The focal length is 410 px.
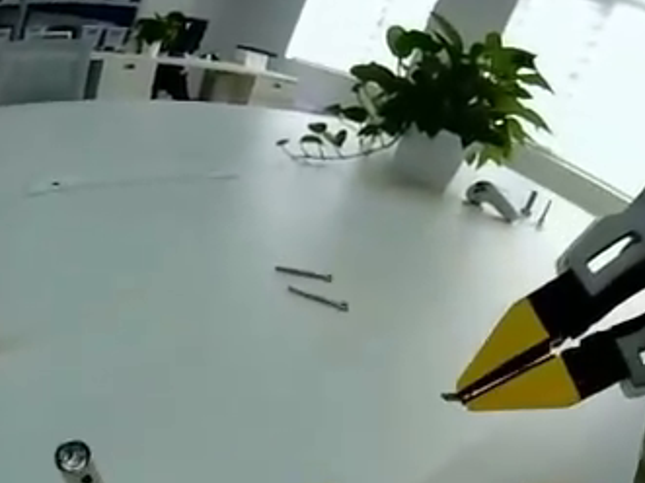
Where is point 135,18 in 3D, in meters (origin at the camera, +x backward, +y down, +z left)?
(-4.124, -2.739, 2.408)

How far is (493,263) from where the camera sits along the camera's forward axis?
0.530 m

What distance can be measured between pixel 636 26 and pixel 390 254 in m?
2.440

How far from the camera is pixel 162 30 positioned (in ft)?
9.061

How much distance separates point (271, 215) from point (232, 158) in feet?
0.711

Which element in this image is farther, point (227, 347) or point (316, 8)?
point (316, 8)

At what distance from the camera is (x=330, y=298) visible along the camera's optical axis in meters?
0.339

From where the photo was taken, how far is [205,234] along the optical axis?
0.387 meters

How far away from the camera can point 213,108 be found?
3.394 feet

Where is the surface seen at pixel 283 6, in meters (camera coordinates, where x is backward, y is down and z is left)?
(-4.207, -2.699, 0.594)

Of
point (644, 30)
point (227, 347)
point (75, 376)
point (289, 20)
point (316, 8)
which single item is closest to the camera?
point (75, 376)

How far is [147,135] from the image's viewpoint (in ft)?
2.170

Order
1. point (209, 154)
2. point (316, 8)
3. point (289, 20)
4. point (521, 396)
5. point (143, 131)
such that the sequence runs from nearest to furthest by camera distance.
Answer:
point (521, 396) < point (209, 154) < point (143, 131) < point (316, 8) < point (289, 20)

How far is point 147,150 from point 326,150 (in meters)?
0.386

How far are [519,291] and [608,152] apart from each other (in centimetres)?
201.1

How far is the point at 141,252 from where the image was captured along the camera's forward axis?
0.331 meters

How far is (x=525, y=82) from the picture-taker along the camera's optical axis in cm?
69.5

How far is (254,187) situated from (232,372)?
0.338 m

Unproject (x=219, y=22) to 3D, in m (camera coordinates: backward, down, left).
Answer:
(-4.897, -2.949, 1.529)

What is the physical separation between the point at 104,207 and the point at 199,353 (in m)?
0.236

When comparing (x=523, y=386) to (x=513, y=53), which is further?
(x=513, y=53)

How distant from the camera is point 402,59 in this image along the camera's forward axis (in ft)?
2.698

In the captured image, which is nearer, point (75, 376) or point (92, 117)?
point (75, 376)
